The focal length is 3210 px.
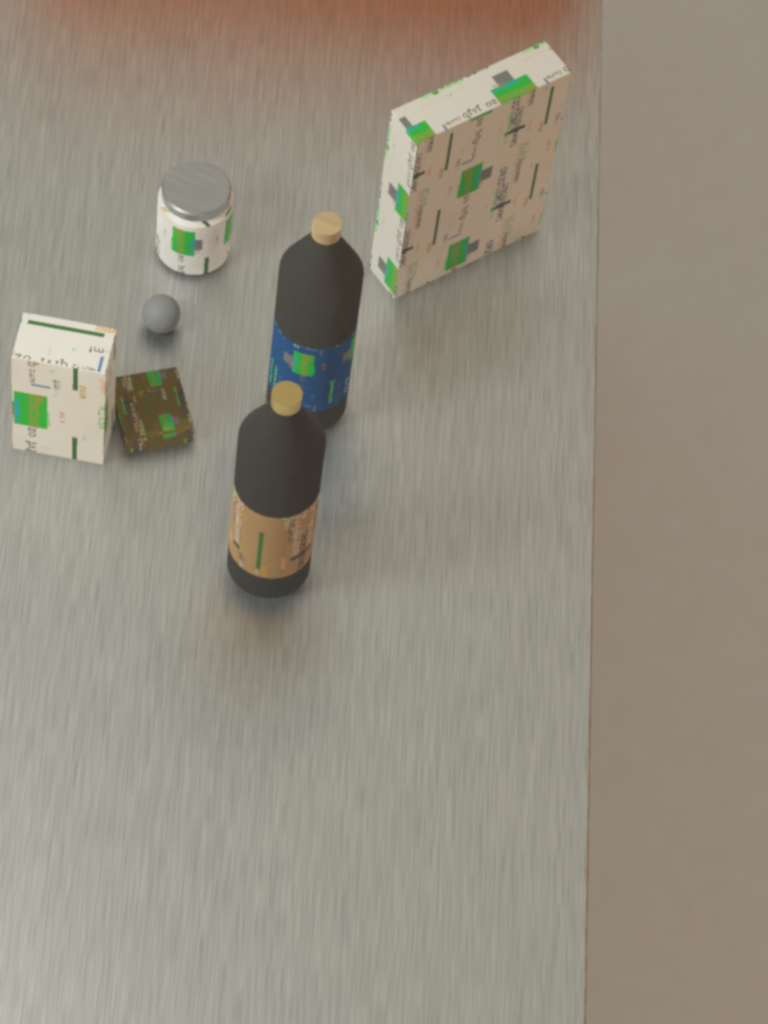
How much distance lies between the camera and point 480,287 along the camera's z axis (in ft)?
11.78

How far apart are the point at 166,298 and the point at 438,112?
0.37m

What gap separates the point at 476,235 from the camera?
3569mm

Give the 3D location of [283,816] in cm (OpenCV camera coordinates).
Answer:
(-10.1, 30.5, 321.1)

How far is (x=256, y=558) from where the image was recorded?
10.783 ft

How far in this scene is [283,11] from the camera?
378.7cm

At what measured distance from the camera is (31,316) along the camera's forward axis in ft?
10.86

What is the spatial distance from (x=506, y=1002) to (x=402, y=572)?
49.7 cm

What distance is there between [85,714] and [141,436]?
1.083 ft

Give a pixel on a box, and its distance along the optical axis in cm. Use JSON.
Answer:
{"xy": [468, 168], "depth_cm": 344.4}

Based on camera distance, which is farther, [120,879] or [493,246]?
[493,246]

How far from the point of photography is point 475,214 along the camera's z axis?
353.1cm

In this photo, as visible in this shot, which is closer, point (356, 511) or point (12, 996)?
point (12, 996)

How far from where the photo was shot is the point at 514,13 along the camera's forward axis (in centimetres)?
381.7

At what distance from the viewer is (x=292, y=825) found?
126.22 inches

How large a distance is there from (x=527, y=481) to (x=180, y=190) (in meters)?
0.49

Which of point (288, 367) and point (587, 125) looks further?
point (587, 125)

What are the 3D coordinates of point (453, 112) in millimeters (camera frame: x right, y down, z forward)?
(73, -420, 3369)
